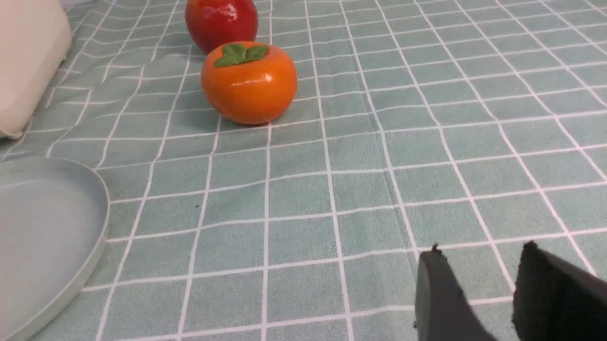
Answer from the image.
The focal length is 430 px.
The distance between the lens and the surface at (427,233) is 227 millimetres.
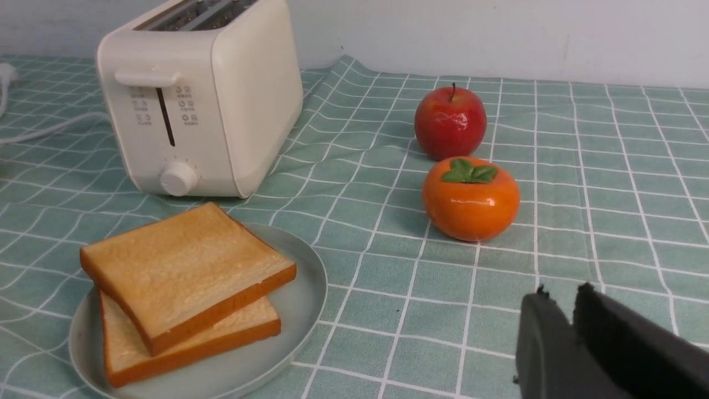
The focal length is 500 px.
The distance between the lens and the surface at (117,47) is 448 millimetres.
